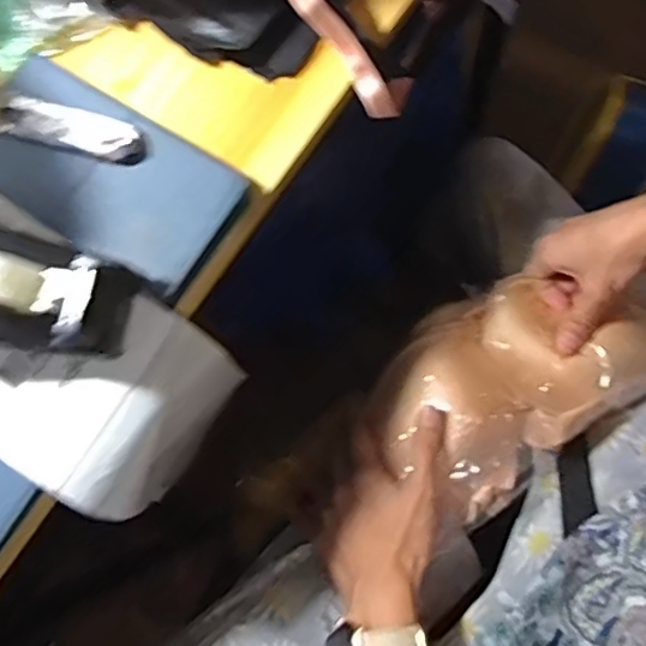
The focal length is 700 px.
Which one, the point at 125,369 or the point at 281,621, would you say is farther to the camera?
the point at 281,621

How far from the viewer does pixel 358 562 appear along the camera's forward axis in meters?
0.467

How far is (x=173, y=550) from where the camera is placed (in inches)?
34.98

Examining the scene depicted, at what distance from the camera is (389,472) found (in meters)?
0.501

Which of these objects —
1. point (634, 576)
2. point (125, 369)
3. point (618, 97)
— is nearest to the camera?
point (125, 369)

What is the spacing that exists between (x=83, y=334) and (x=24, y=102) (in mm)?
156

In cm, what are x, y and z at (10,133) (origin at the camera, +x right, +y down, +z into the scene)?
(-17.7, -10.8, 38.4)

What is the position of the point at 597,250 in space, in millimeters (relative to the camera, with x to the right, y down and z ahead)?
(185, -52, 467)

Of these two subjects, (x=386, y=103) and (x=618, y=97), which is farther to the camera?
(x=618, y=97)

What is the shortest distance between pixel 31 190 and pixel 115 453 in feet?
0.490

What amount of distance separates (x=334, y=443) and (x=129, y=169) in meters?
0.277

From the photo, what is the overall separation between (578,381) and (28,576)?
1.830 ft

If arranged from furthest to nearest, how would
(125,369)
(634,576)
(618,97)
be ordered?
(618,97) > (634,576) > (125,369)

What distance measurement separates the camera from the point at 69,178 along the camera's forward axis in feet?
1.247

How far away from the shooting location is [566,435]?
0.501 metres

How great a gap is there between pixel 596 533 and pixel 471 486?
0.270ft

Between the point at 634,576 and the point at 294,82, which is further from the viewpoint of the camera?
the point at 634,576

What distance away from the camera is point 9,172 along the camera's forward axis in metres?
0.382

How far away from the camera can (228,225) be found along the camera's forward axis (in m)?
0.385

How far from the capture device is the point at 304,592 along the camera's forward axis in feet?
1.639

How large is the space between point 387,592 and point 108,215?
0.275m

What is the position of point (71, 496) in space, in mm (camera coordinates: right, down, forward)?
(-123, 82, 361)

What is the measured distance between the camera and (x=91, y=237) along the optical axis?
14.76 inches
